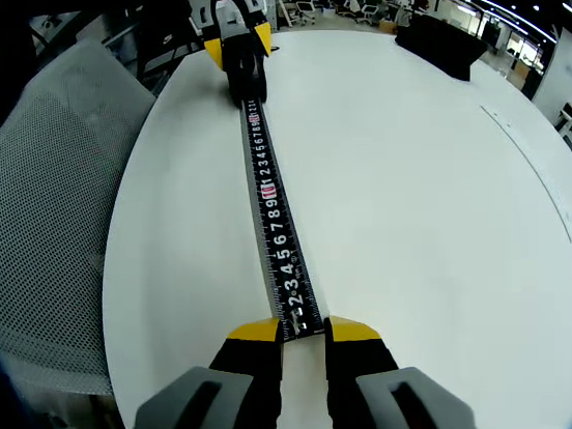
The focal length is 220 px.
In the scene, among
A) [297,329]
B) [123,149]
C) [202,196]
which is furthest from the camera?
[123,149]

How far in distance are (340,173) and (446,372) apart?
18.4cm

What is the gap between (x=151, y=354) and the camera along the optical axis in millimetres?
115

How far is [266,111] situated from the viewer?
239 millimetres

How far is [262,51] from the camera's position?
21.7cm

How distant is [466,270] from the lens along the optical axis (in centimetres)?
12.7

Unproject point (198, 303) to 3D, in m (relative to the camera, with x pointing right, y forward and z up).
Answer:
(-0.062, 0.136, -0.061)

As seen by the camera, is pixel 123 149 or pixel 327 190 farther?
pixel 123 149

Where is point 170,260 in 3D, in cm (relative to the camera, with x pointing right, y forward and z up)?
(-9.1, 15.3, -3.6)

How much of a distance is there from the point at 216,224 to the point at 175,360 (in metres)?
0.11

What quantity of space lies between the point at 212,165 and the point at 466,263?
24.3cm

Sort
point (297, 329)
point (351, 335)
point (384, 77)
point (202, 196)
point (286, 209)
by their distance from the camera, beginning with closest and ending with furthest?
point (351, 335), point (297, 329), point (286, 209), point (202, 196), point (384, 77)

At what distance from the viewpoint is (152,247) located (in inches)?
6.30

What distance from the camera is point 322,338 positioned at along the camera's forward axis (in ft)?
0.38

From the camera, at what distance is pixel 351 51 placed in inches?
14.01

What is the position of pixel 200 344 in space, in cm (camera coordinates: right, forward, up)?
(-5.8, 12.1, -8.7)

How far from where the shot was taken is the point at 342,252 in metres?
0.15

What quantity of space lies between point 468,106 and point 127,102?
1.904 feet

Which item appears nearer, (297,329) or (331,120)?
(297,329)

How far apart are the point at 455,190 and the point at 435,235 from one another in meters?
0.06

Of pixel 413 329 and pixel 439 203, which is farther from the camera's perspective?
pixel 439 203

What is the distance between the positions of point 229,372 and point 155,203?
17.2cm

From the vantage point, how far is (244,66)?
0.677 ft
